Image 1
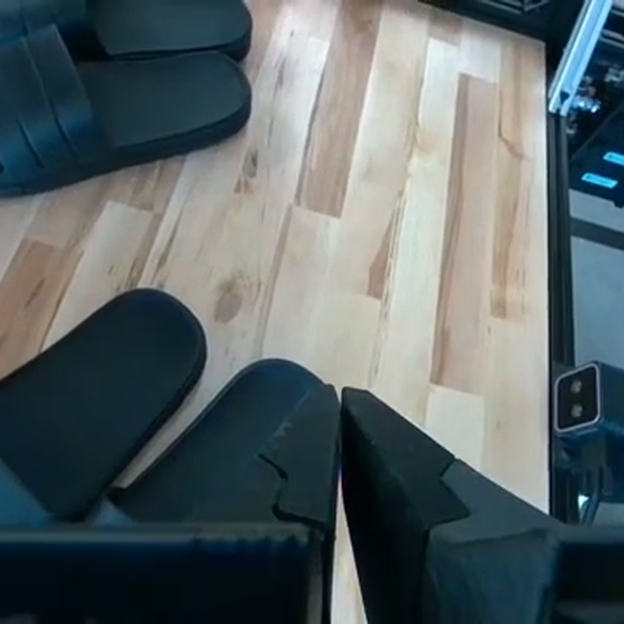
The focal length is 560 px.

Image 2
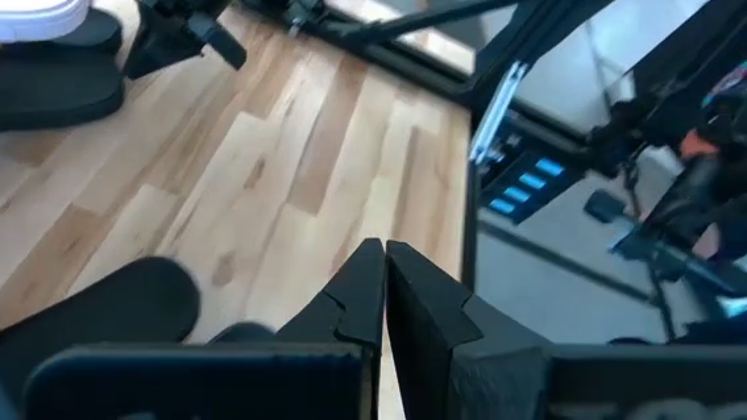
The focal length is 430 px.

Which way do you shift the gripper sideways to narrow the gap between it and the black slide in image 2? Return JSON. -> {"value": "left"}
